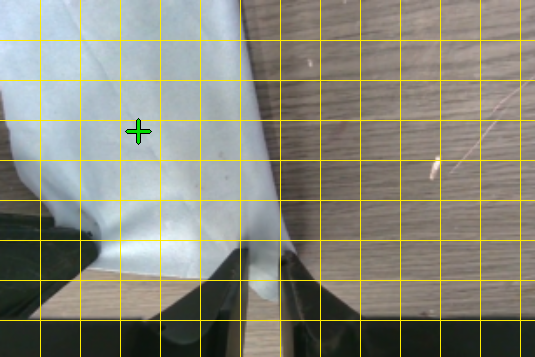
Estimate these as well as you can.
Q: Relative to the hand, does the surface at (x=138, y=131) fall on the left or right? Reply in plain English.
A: Left.
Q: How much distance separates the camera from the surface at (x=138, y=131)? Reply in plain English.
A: Depth: 12.9 cm.
